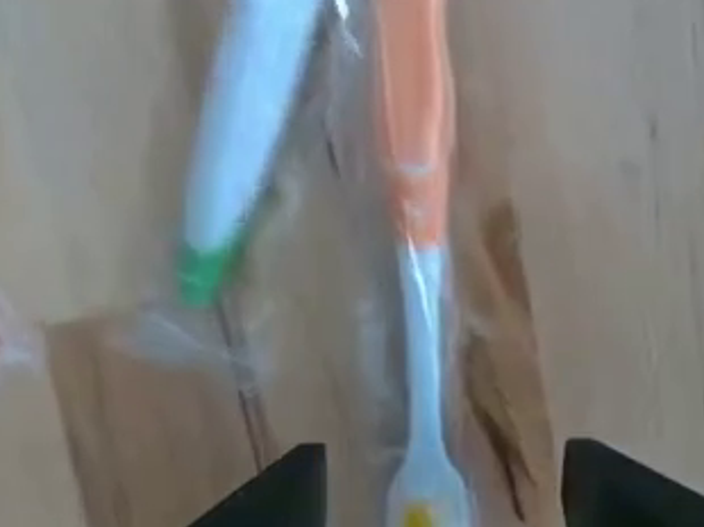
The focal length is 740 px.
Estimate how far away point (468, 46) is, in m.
0.115
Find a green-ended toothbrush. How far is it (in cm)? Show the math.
Position in the image: (241, 116)
Endpoints: (202, 102), (288, 126)
Apparent size = sqrt((288 - 202)**2 + (126 - 102)**2) = 89 px
Real size ~ 1.5 cm
Depth = focal length * real size / apparent size = 740 * 1.5 / 89 = 12.5 cm
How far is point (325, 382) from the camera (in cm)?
12.5
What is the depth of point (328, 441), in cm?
12.6
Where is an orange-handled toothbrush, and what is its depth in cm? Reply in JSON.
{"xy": [412, 137], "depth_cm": 11.8}
